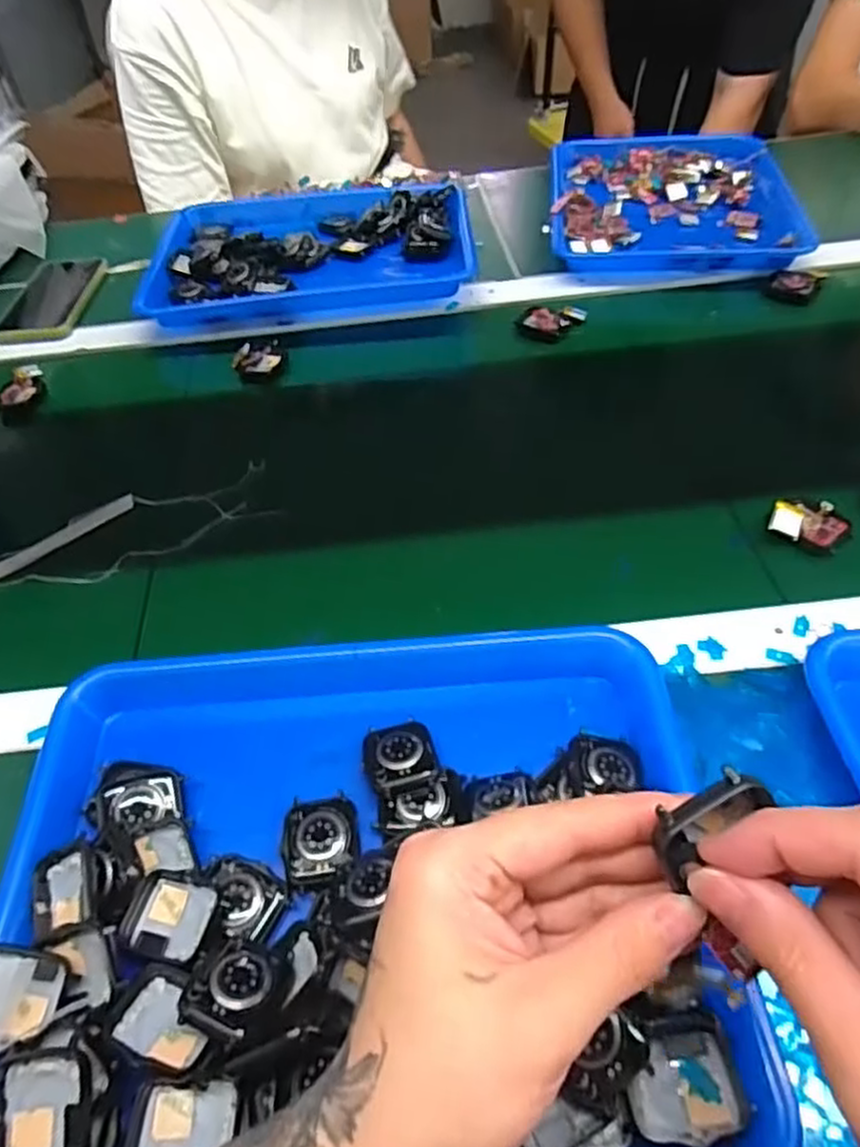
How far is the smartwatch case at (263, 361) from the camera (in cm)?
67.6
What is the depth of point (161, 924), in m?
0.33
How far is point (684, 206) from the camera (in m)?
0.76
